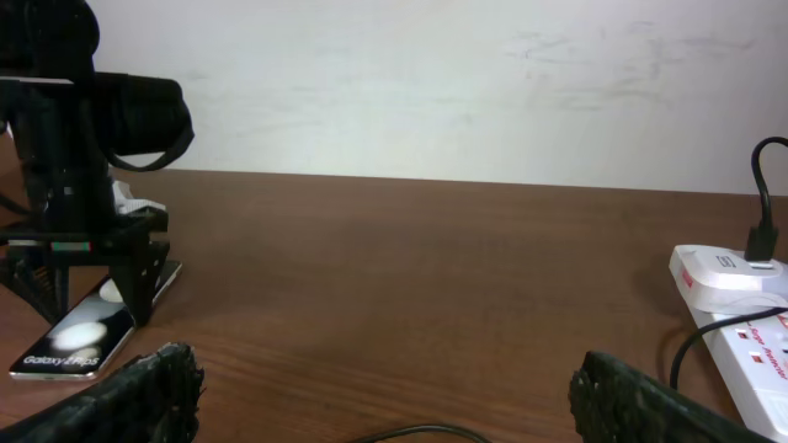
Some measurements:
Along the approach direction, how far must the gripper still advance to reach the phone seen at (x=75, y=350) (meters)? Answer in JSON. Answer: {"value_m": 0.193}
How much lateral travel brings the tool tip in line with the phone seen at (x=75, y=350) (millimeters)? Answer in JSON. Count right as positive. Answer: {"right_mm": -275}
